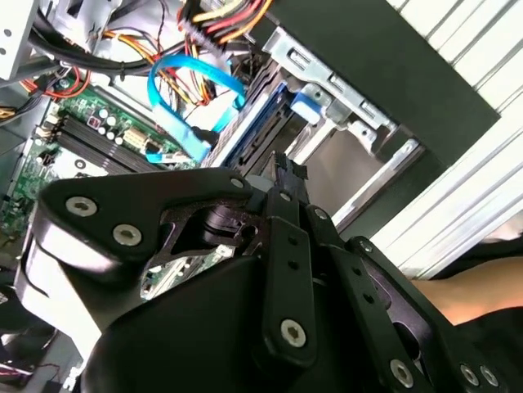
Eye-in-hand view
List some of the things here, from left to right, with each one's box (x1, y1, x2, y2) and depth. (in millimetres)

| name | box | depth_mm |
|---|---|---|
| green circuit board | [0, 144, 58, 238] | 356 |
| black RAM module | [56, 116, 162, 173] | 341 |
| green circuit board | [60, 89, 198, 170] | 318 |

